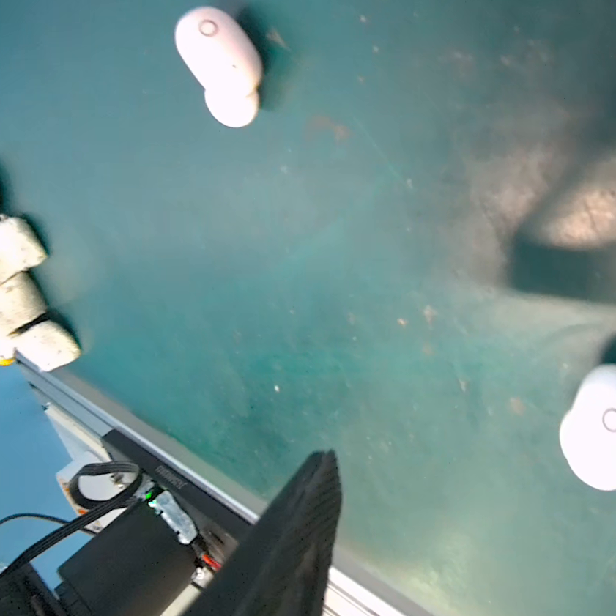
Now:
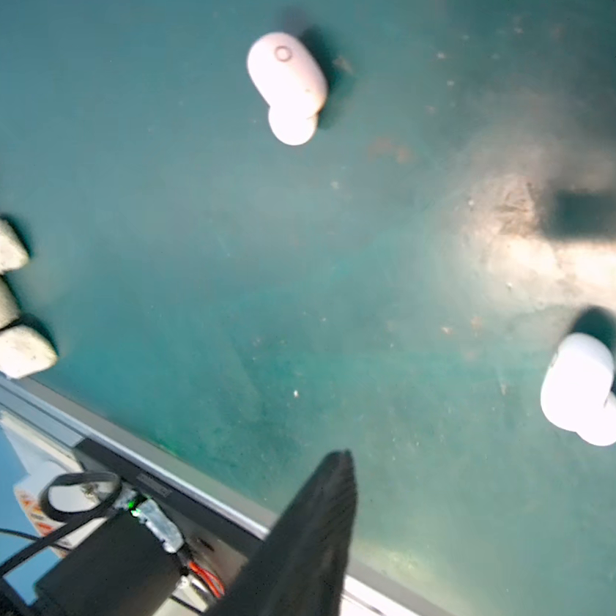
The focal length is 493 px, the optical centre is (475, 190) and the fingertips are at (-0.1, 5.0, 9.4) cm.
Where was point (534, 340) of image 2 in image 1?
[488, 332]
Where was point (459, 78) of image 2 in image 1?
[384, 42]
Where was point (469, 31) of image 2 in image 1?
out of view
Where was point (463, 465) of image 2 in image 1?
[435, 466]
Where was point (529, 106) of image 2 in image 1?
[455, 69]
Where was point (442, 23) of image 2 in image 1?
out of view
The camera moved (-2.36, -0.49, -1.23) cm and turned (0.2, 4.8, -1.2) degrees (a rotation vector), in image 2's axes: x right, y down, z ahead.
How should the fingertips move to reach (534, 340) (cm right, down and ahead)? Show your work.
In image 1: (488, 332)
Lens distortion: small
Without the rotation = (488, 332) rotated by (-0.2, -4.8, 1.2) degrees = (444, 334)
Parallax in x = 444 − 534 = -90 px
Pixels from centre = 444 − 475 = -31 px
Depth = (focal length × move right − pixels from centre × move ahead) / parallax = (493 × (-2.36) − (-31) × (-1.23)) / (-90) = (-1163.48 − 38.13) / (-90) = -1201.61 / (-90) = 13.4 cm
Right of the camera ≈ 1.6 cm
Down from the camera ≈ 3.8 cm
Offset = (right, down, depth) − fingertips = (1.6, 3.8, 13.4) − (-0.1, 5.0, 9.4) = (1.7, -1.2, 4.0) cm
Between the fingers? no
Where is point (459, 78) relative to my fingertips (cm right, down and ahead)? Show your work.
In image 1: (384, 42)
Lens distortion: small
Without the rotation = (384, 42) rotated by (-0.2, -4.8, 1.2) degrees = (344, 39)
Parallax in x = 344 − 459 = -115 px
Pixels from centre = 344 − 475 = -131 px
Depth = (focal length × move right − pixels from centre × move ahead) / parallax = (493 × (-2.36) − (-131) × (-1.23)) / (-115) = (-1163.48 − 161.13) / (-115) = -1324.61 / (-115) = 11.5 cm
Right of the camera = (x − centre x) × depth / focal length = (459 − 475) × 11.5 / 493 = -0.4 cm
Down from the camera = (y − centre y) × depth / focal length = (78 − 190) × 11.5 / 493 = -2.6 cm
Offset = (right, down, depth) − fingertips = (-0.4, -2.6, 11.5) − (-0.1, 5.0, 9.4) = (-0.3, -7.6, 2.1) cm
Between the fingers? no
